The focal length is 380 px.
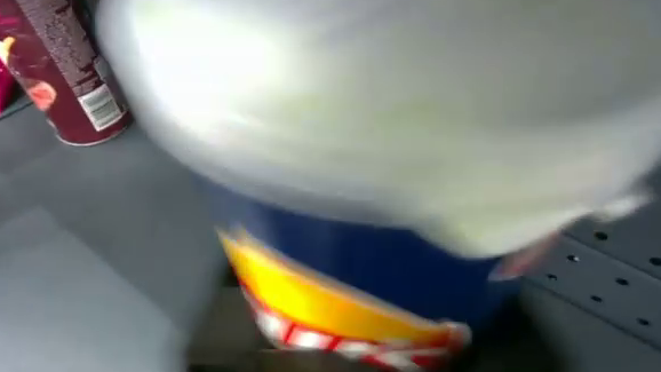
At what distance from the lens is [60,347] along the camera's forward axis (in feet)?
0.694

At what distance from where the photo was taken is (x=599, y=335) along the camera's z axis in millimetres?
231

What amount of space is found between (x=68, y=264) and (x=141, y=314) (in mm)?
69

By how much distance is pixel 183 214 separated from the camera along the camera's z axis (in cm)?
27.9

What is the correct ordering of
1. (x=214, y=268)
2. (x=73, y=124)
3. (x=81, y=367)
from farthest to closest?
(x=73, y=124) > (x=214, y=268) > (x=81, y=367)

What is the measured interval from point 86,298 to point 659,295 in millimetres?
334

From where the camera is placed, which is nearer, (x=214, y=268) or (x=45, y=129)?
(x=214, y=268)

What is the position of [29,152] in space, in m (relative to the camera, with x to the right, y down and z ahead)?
(-0.262, -0.029, 0.317)

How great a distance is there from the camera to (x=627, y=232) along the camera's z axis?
0.201 meters

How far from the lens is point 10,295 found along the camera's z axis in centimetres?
23.1

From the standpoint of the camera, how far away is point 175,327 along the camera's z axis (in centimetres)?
22.2

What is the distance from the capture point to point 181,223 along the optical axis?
27.4 centimetres

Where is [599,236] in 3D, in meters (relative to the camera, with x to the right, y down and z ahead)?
(0.150, 0.028, 0.213)

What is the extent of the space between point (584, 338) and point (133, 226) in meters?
0.307

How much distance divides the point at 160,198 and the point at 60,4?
146 mm

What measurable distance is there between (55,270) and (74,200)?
6.1 centimetres

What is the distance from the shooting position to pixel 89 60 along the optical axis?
0.908ft

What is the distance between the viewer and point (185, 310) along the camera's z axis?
0.754ft

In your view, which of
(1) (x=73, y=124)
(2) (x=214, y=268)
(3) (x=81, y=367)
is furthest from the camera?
(1) (x=73, y=124)

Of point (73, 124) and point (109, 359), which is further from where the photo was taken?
point (73, 124)

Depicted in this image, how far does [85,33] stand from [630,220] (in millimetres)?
363

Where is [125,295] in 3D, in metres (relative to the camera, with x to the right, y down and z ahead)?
(-0.131, 0.070, 0.234)

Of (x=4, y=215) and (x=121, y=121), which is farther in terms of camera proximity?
(x=121, y=121)
